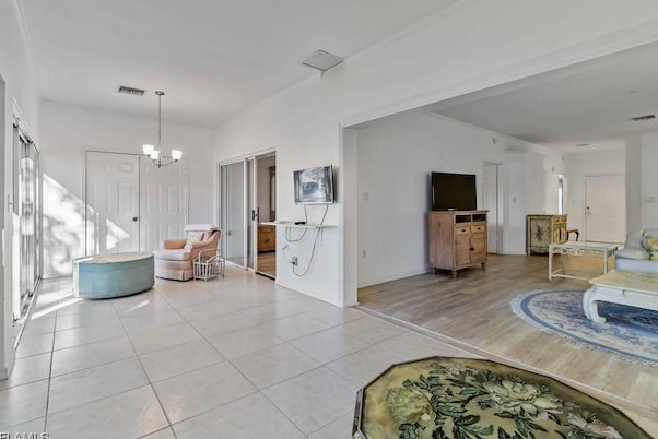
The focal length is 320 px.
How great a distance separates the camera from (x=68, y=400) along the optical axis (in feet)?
6.52

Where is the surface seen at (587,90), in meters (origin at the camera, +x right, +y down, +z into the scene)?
(3.66, -1.84, 4.65)

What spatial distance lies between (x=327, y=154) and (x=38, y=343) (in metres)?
3.43

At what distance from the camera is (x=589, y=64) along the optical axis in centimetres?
219

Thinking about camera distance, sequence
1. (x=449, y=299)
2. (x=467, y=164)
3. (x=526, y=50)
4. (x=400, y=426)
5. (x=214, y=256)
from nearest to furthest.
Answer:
(x=400, y=426)
(x=526, y=50)
(x=449, y=299)
(x=214, y=256)
(x=467, y=164)

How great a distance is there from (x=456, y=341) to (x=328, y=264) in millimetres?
1764

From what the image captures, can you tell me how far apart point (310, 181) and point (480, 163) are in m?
4.48

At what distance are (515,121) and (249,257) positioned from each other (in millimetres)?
5828

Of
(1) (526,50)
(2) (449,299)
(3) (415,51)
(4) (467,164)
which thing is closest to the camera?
(1) (526,50)

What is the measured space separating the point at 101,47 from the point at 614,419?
17.2 feet

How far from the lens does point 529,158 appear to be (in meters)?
7.88

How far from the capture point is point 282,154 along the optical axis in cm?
493

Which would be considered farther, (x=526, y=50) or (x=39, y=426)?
(x=526, y=50)

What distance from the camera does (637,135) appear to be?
288 inches

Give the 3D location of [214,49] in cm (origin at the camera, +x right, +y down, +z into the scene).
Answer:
(-126, -187, 353)

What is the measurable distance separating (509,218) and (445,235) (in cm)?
350

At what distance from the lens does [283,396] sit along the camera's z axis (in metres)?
2.06

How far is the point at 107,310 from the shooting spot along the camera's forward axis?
3.71 m

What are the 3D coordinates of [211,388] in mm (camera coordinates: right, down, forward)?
(-778, 1116, 2137)

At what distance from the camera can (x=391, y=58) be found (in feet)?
10.8

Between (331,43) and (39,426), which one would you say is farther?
(331,43)

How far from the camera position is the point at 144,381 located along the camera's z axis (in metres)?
2.22

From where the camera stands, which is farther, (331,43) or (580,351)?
(331,43)
